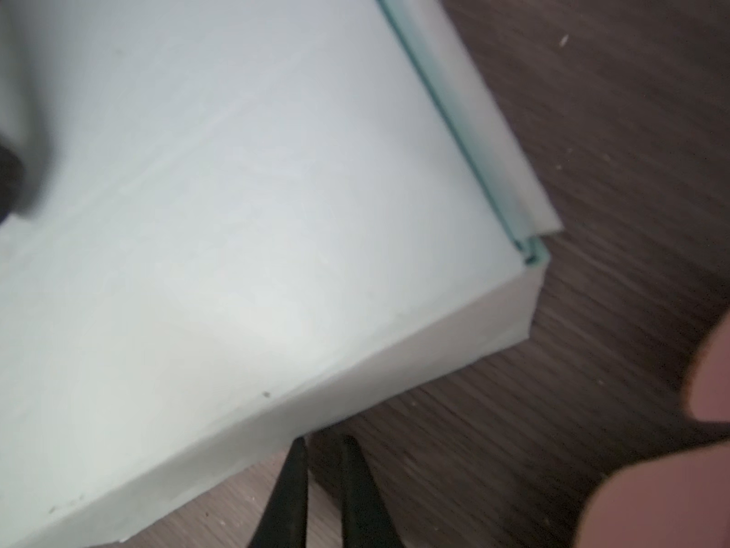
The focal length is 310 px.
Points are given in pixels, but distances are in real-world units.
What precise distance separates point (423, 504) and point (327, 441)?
3.3 cm

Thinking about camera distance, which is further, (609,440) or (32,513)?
(609,440)

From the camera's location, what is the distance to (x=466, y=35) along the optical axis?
0.094 m

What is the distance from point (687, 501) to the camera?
89 millimetres

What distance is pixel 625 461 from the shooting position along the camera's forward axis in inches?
3.64

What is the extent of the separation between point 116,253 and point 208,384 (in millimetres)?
33

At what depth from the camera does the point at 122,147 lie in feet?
0.193

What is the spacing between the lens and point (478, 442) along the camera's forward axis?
0.094 m

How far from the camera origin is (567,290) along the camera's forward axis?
0.305ft

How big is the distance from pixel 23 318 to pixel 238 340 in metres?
0.055

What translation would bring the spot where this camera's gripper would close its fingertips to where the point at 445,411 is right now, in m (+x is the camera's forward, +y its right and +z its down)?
(0.002, 0.037, -0.013)

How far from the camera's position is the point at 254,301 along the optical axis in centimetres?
5.8

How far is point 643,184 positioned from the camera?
0.092 meters

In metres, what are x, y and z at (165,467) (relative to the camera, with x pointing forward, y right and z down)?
(0.063, -0.045, 0.041)

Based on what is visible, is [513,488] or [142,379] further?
[513,488]

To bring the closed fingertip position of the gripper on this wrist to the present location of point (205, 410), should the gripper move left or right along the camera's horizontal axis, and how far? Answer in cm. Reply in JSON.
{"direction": "left", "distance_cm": 1.9}

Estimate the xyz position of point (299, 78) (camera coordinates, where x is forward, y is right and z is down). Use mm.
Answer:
(56, -13, -34)

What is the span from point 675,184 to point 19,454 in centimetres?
17.6

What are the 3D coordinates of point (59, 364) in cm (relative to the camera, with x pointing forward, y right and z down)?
(6.2, -7.0, 2.0)

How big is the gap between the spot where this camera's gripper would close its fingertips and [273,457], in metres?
0.018

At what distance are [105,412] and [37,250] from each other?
38 millimetres

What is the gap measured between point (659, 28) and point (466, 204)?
0.083 meters

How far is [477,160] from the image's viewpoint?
56mm

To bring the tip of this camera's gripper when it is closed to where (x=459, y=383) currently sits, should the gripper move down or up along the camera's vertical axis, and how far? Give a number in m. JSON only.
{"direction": "up", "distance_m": 0.021}

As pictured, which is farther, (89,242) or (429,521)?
(429,521)
